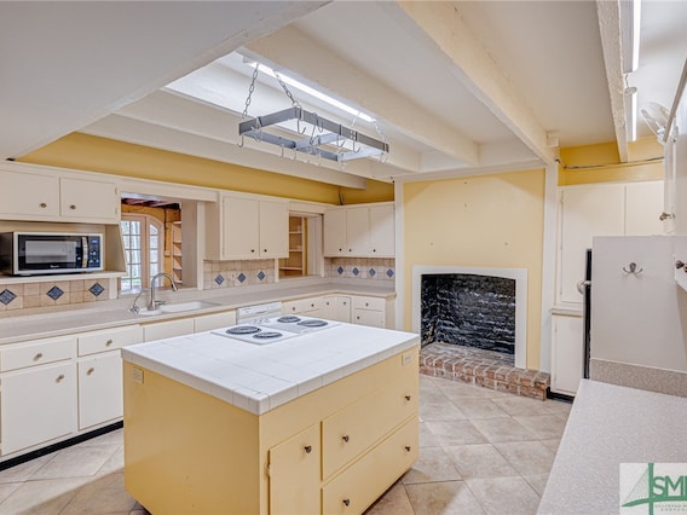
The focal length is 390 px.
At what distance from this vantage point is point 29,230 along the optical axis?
310 cm

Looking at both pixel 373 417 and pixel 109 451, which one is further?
pixel 109 451

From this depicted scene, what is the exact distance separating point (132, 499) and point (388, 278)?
12.3 ft

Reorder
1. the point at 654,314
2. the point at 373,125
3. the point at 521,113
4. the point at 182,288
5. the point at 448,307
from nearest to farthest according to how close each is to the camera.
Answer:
the point at 654,314, the point at 521,113, the point at 373,125, the point at 182,288, the point at 448,307

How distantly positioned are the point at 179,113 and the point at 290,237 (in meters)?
3.58

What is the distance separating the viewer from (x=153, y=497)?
2.06 m

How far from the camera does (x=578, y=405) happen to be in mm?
1649

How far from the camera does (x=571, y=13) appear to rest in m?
1.71

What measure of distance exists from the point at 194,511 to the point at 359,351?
3.50 feet

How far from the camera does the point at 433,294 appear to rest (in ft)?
16.5

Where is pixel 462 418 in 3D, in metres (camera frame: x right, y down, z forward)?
(1.02, 1.38, 3.31)

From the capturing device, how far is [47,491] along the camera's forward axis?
2436mm

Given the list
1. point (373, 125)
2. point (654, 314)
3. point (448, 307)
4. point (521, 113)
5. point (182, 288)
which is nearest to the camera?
point (654, 314)

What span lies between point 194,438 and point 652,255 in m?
2.22

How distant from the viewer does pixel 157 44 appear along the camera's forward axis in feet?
4.00

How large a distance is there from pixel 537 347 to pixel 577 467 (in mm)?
3015

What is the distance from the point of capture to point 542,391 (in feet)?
12.0

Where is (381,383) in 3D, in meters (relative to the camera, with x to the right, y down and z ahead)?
(0.22, 0.71, 2.20)

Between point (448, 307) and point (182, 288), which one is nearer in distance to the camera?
point (182, 288)

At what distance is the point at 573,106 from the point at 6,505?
4.42m

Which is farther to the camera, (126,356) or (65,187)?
(65,187)

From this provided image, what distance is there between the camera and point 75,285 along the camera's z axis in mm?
3352

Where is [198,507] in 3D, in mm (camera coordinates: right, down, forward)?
(-648, 1126, 1793)
